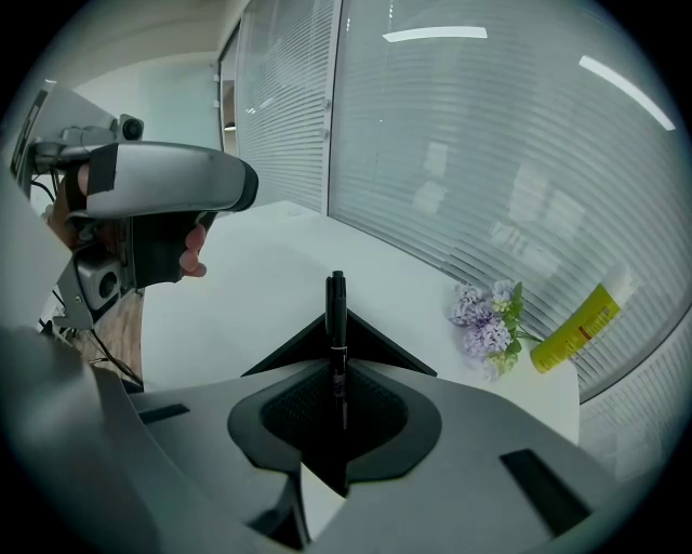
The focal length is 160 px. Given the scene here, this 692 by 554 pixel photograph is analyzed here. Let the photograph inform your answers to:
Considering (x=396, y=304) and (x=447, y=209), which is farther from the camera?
(x=447, y=209)

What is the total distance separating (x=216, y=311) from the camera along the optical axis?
246mm

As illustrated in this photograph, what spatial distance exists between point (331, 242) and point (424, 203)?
260 mm

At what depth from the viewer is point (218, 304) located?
0.258 m

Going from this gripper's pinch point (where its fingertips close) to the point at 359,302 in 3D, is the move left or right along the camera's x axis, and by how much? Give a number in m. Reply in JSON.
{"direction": "right", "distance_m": 0.031}

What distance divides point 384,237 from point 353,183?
19.4cm

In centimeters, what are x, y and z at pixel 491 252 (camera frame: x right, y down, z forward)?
(31.8, -5.5, 28.8)

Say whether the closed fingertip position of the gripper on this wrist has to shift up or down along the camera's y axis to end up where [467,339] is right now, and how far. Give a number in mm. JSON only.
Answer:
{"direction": "down", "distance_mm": 38}

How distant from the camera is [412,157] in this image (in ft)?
1.039

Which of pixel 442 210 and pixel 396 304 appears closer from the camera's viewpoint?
pixel 396 304

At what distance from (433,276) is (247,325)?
40.6 centimetres

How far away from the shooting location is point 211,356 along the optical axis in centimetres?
18.7

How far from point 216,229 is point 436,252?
2.291ft

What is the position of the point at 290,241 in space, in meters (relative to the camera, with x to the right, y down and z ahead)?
(-0.155, -0.099, 0.433)

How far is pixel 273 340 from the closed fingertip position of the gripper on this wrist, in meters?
0.158

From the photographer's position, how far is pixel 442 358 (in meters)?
0.213

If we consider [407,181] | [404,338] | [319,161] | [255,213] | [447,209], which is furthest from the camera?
[255,213]

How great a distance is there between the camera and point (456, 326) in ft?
0.849

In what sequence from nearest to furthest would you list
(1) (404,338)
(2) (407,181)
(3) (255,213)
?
(1) (404,338)
(2) (407,181)
(3) (255,213)

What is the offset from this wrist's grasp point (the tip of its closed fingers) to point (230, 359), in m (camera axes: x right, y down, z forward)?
(-0.157, 0.064, 0.083)

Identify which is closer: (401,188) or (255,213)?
(401,188)

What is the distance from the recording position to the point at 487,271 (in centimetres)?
30.9

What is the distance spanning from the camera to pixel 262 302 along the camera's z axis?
27.2 cm

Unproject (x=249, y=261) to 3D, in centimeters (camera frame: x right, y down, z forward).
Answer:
(-23.2, -3.9, 35.7)

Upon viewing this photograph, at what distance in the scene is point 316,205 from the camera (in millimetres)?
611

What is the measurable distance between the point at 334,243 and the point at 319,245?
4.2 cm

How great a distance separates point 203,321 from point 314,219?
463mm
